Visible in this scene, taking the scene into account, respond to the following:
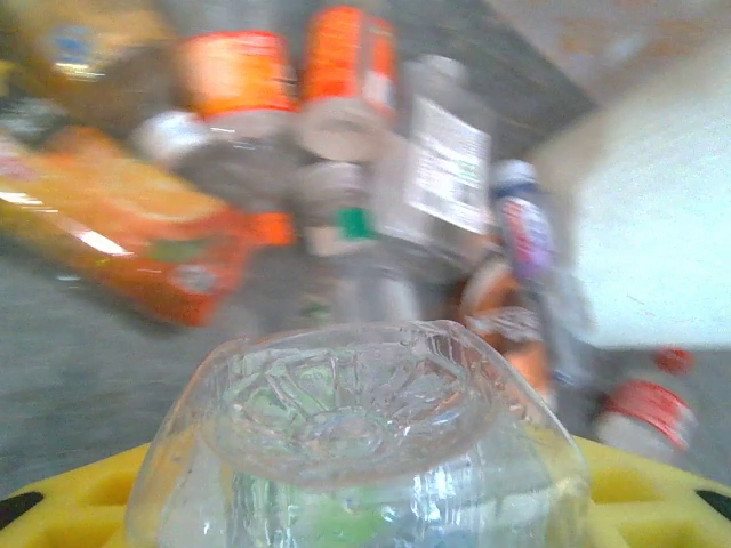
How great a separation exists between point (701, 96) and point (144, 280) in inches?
13.87

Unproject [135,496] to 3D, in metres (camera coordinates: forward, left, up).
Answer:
(0.068, 0.034, -0.034)

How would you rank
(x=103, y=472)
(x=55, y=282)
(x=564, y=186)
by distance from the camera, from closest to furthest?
1. (x=103, y=472)
2. (x=55, y=282)
3. (x=564, y=186)

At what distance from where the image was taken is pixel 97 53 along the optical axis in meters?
0.19

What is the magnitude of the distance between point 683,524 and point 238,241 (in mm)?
180

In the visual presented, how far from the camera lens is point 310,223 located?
26.7 centimetres

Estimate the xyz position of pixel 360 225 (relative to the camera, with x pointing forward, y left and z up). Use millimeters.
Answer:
(258, 0, 28)

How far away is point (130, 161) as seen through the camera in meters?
0.19

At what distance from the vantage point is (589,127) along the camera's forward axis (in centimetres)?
38.1

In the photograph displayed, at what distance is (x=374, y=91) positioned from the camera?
0.856ft

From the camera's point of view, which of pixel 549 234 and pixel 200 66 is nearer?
pixel 200 66

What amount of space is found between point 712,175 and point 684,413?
21.8 centimetres

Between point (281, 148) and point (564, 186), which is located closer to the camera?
point (281, 148)

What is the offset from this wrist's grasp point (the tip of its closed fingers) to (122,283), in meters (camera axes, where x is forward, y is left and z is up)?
(0.096, 0.102, 0.031)

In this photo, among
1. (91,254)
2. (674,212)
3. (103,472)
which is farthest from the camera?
(674,212)

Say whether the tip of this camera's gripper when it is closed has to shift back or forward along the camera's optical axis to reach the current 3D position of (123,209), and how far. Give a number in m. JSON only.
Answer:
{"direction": "forward", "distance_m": 0.086}

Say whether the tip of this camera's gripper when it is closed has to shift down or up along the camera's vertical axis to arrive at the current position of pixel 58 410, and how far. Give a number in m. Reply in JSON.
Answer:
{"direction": "down", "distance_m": 0.027}

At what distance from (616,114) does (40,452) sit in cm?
43.6

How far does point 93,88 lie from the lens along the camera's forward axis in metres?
0.19

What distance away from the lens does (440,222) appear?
0.942 ft

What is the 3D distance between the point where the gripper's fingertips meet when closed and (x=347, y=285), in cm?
15.2

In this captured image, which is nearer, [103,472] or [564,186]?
[103,472]

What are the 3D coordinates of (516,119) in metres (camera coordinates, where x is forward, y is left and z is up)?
(0.450, -0.158, 0.157)

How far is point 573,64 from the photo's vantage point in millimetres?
517

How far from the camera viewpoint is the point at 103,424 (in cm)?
21.1

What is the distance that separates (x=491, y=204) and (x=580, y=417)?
212mm

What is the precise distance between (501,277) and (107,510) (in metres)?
0.29
